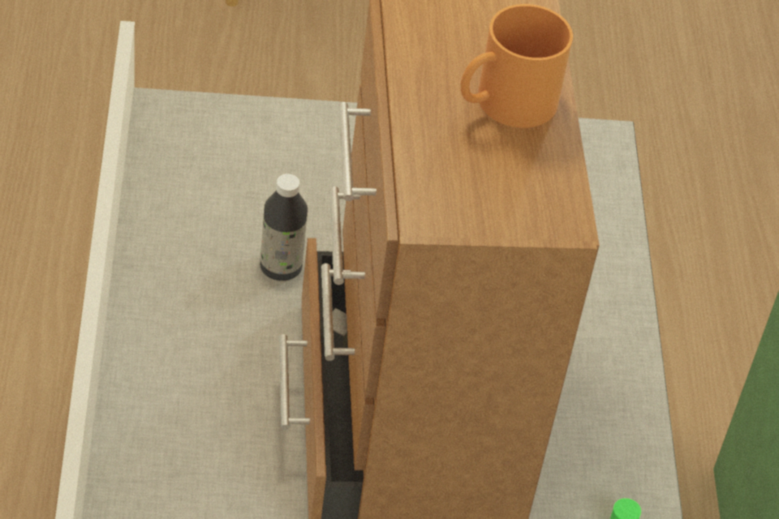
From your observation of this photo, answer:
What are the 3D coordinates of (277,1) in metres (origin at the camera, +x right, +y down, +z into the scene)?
(-0.250, -0.579, 4.475)

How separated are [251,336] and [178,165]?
0.332 metres

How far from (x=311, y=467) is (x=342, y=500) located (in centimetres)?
6.6

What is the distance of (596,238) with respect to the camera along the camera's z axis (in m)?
2.077

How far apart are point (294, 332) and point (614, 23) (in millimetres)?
2056

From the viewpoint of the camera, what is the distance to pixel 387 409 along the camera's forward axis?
7.381ft

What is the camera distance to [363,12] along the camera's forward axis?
14.691 ft

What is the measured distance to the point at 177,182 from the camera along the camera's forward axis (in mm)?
2853

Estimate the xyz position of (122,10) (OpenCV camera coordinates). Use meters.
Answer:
(-0.587, -0.548, 4.403)

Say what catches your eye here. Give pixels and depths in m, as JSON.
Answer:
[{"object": "bottle", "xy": [284, 230], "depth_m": 2.671}]

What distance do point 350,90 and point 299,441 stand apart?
6.029 feet

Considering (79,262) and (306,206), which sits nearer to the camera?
(306,206)

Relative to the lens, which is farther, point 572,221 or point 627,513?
point 627,513

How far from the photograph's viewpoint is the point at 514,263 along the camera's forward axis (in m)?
2.076

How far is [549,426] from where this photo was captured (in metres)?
2.289

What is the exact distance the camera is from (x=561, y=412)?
2639 mm

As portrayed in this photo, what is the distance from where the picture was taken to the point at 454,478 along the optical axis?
92.69 inches

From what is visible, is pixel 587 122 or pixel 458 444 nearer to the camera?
pixel 458 444
